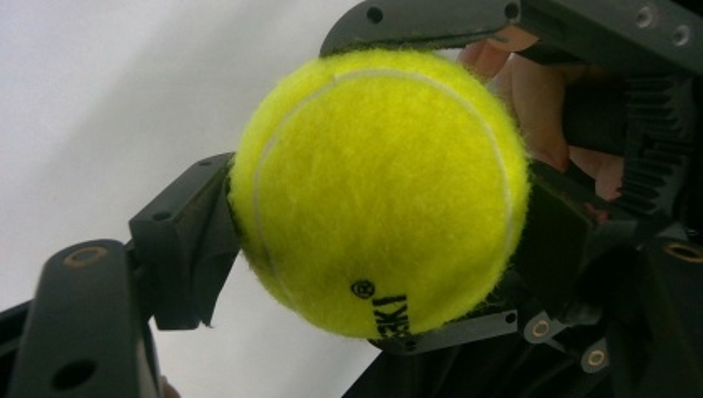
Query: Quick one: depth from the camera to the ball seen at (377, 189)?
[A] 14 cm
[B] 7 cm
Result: B
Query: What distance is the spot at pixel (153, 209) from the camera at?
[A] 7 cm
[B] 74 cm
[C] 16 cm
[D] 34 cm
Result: A
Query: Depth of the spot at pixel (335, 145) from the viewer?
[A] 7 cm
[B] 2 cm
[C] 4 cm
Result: A
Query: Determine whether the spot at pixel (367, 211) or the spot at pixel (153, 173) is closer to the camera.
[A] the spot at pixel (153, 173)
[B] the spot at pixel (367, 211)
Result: B
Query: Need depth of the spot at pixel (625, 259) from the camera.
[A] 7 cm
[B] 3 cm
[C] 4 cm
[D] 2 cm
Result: A
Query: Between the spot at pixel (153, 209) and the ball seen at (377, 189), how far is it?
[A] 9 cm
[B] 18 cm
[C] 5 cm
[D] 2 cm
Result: C
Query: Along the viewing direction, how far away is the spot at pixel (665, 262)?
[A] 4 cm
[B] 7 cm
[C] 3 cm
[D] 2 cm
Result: B
